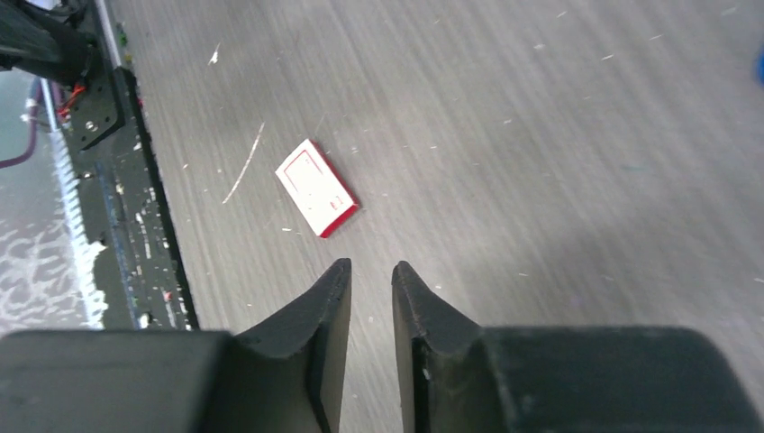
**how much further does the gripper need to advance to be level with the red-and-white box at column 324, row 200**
about 4.7 in

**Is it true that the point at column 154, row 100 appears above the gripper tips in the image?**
yes

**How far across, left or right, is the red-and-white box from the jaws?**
1.4 in left

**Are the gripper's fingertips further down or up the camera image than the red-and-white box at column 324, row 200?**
down

